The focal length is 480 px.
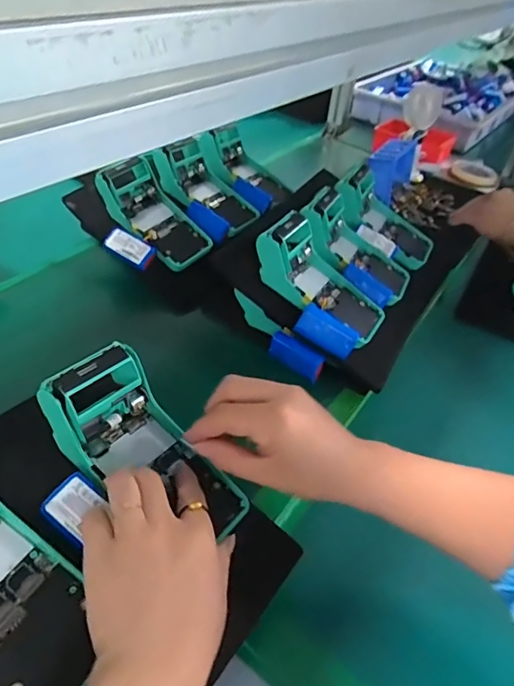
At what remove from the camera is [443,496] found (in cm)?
32.5

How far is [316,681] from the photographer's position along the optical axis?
352mm

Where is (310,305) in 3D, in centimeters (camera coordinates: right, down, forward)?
(6.0, -4.2, 54.1)

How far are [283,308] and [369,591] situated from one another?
1.004 feet

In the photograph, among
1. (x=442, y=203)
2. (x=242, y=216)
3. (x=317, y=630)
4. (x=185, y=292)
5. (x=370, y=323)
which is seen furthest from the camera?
(x=442, y=203)

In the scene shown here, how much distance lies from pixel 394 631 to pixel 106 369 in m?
0.301

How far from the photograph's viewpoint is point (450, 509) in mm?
320

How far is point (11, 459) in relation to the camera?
358 mm

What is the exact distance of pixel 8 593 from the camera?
0.958 ft

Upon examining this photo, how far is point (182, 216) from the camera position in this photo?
698mm

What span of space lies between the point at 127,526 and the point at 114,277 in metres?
0.516

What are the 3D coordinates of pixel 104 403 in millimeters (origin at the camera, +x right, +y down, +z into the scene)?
(-117, 46, 366)

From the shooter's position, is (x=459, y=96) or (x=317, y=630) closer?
(x=317, y=630)

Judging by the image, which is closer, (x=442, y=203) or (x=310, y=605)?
(x=310, y=605)

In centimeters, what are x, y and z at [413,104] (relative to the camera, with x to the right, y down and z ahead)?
(30.7, -46.8, 94.0)

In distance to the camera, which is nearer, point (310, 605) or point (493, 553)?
point (493, 553)

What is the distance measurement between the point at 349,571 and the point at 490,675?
11.9 centimetres

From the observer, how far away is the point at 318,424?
1.084 feet

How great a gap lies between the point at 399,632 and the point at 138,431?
0.852ft

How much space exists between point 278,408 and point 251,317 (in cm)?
29.8

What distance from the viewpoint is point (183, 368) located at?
0.755 meters

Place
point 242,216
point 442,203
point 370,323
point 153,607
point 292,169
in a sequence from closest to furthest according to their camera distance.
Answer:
point 153,607, point 370,323, point 242,216, point 442,203, point 292,169

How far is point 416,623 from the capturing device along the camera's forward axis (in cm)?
37.6
